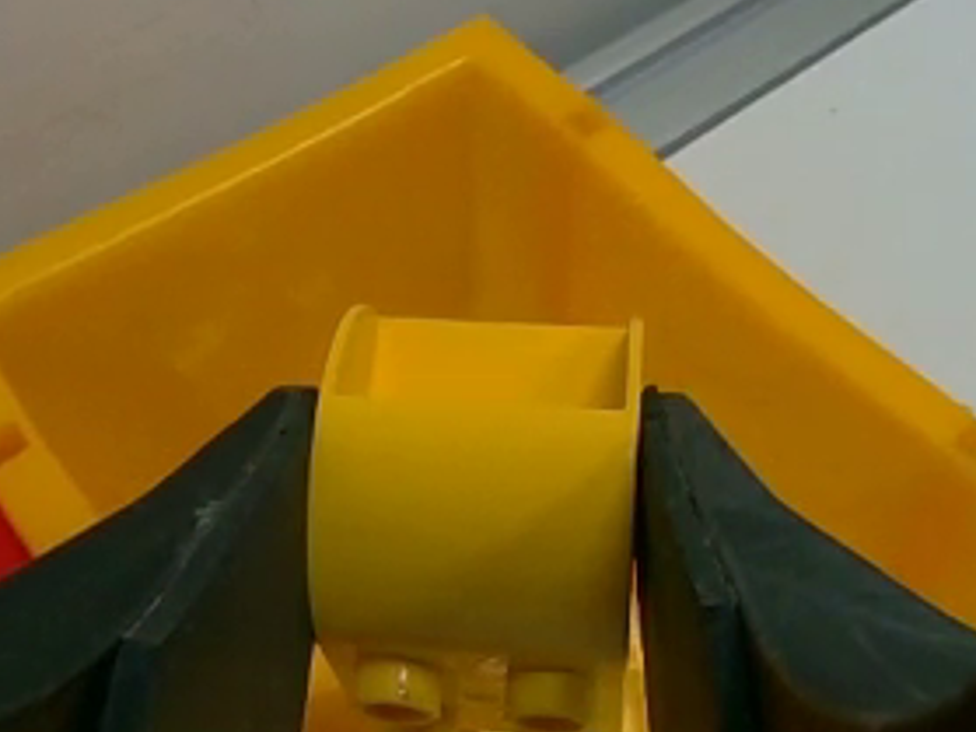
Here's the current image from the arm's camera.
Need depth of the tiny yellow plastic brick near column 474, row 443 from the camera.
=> around 12.9 cm
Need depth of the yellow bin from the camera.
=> around 27.2 cm
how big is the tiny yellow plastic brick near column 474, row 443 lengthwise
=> around 4.3 cm
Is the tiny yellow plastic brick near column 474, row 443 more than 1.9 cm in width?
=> yes
